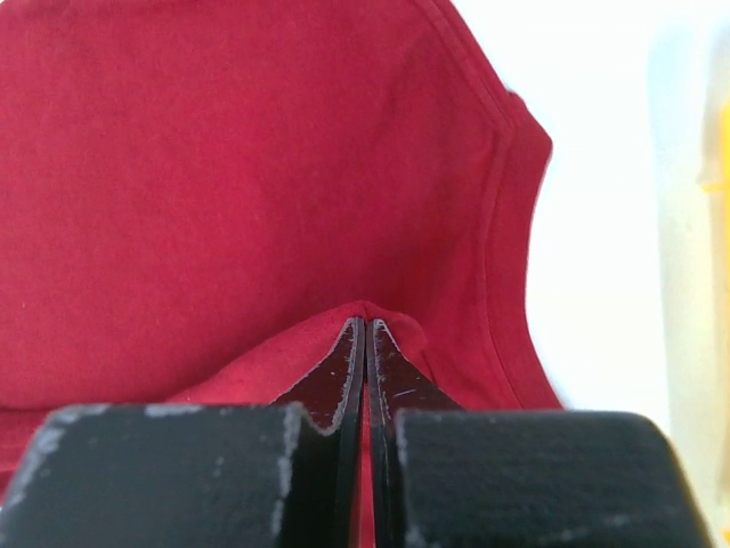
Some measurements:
### Distance from camera to pixel (224, 179): does it exceed 10 cm?
[A] Yes
[B] No
A

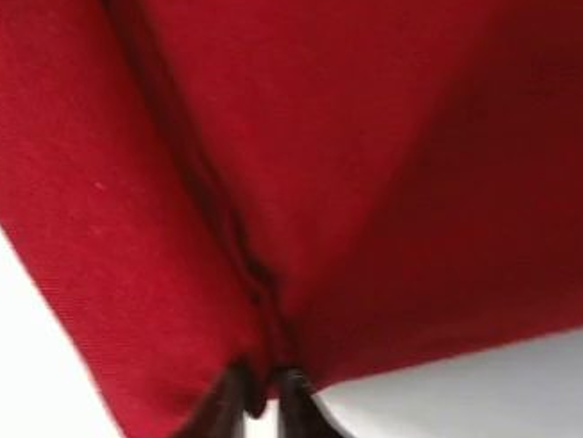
### Distance from camera to pixel (231, 347): does it exceed 20 cm?
[A] Yes
[B] No
B

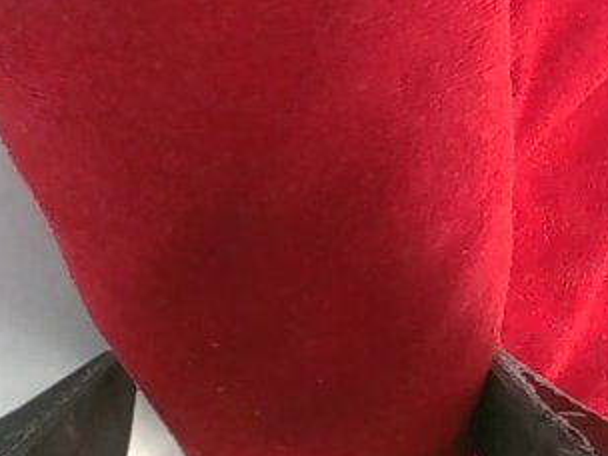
### Distance from camera to pixel (189, 115): does it exceed 14 cm?
[A] No
[B] Yes
A

